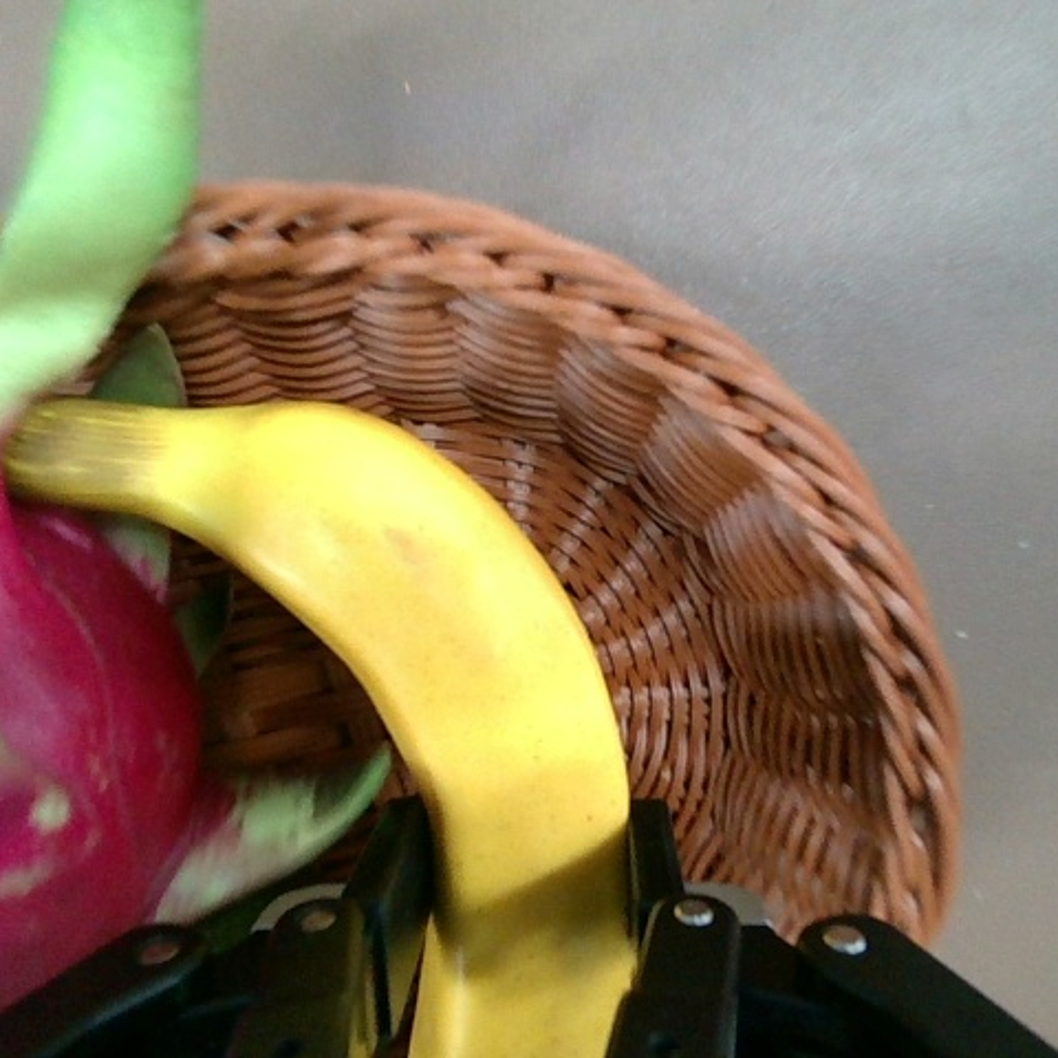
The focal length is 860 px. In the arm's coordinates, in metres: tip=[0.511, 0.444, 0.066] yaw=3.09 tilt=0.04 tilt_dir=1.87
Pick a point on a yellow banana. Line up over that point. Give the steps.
Yellow banana: at (448, 640)
Spot straight below the gripper: (526, 843)
Error right in the picture: about -0.010 m
Error up in the picture: about 0.047 m
Picture right, in the arm's axes = (cos(yaw), sin(yaw)) = (cos(3.09), sin(3.09)) = (-0.999, 0.052)
Picture up, in the arm's axes = (-sin(yaw), cos(yaw)) = (-0.052, -0.999)
Move = error right * picture right + error up * picture up = -0.010 * (-0.999, 0.052) + 0.047 * (-0.052, -0.999) = (0.008, -0.047) m
Goal = tip + move = (0.511, 0.444) + (0.008, -0.047) = (0.519, 0.397) m
Distance to move = sqrt(0.008^2 + (-0.047)^2) = 0.048 m
Lined up before the move (within 0.02 m)? 0.048 >= 0.02, so no
